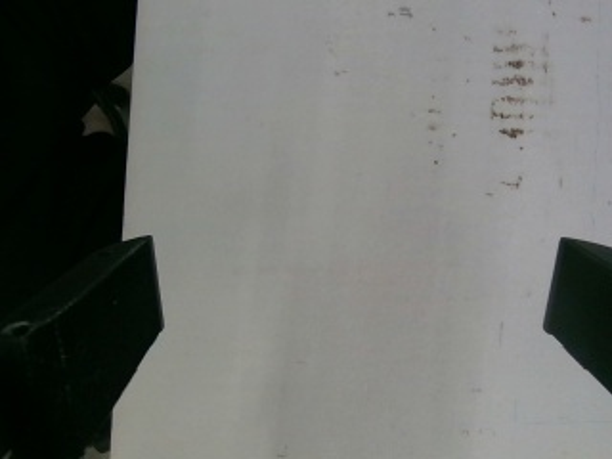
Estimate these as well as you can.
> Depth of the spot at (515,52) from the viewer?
about 26.9 cm
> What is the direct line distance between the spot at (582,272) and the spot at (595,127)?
about 24.5 cm
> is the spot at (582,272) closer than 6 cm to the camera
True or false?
false
